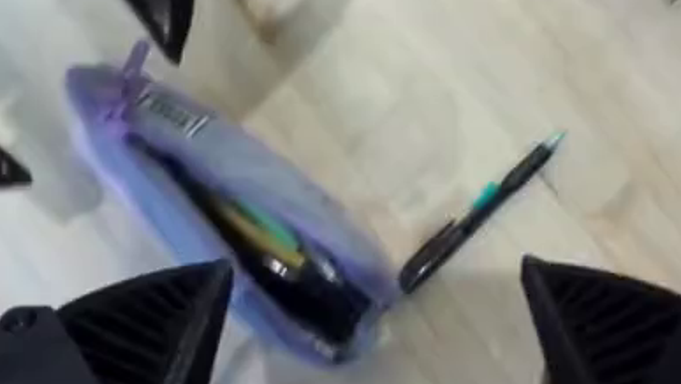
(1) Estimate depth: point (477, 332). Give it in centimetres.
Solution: roughly 39.4 centimetres
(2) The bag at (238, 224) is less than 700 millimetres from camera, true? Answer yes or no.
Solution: yes
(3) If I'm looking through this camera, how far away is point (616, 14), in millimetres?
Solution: roughly 412 millimetres
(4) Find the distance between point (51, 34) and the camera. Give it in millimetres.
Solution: roughly 429 millimetres
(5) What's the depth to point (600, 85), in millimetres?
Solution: roughly 407 millimetres
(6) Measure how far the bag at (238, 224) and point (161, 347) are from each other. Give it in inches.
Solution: roughly 8.9 inches
